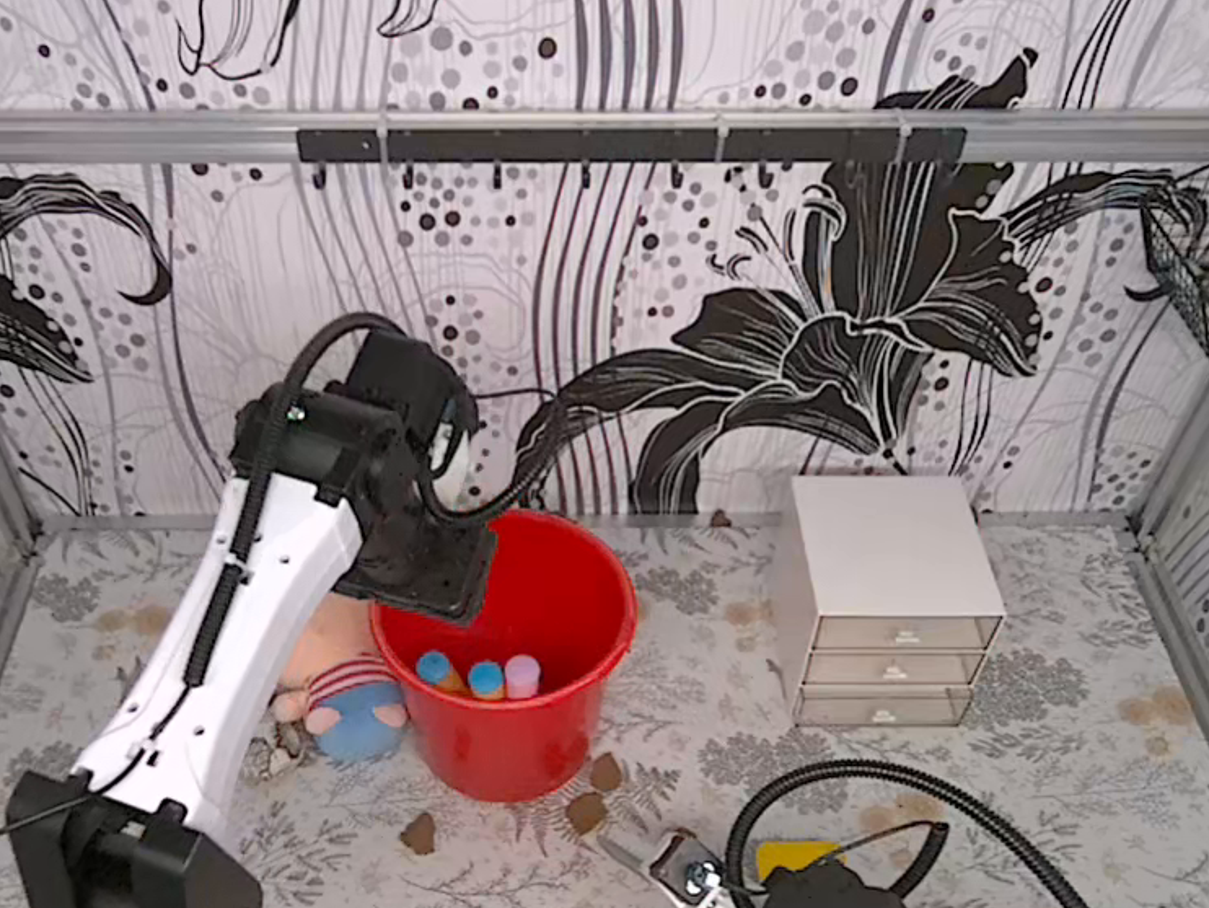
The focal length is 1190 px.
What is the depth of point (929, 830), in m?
0.65
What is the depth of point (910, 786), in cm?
61.4
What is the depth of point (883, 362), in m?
1.14
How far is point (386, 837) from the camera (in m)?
1.00
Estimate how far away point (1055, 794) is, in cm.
102.9
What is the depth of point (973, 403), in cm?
117.1
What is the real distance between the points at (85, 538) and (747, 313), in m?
0.70
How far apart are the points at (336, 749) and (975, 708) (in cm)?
57.2
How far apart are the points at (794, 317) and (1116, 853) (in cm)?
54.3
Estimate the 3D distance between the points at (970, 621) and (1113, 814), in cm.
20.4
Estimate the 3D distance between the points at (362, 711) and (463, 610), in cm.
25.3
